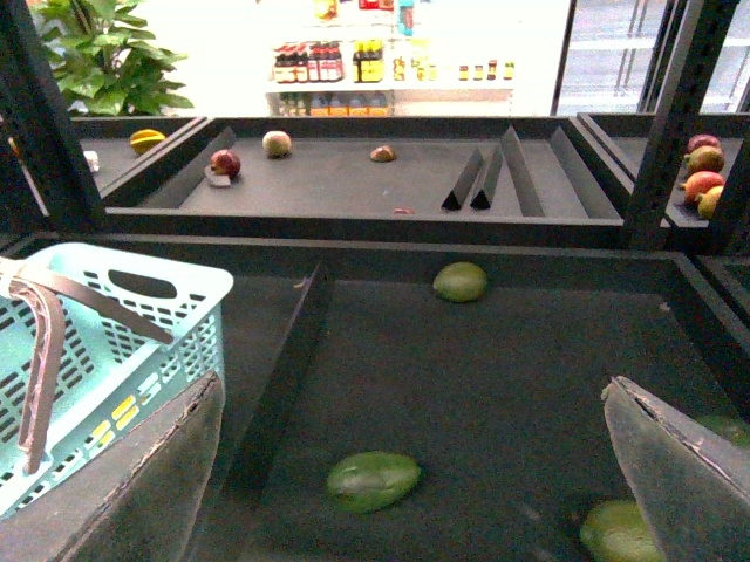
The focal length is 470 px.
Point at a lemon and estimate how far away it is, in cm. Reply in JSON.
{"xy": [459, 281], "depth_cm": 77.8}
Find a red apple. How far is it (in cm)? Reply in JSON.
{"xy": [225, 163], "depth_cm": 121.2}
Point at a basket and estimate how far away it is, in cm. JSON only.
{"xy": [108, 398], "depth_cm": 37.4}
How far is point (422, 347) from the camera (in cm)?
70.9
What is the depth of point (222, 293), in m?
0.505
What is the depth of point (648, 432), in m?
0.085
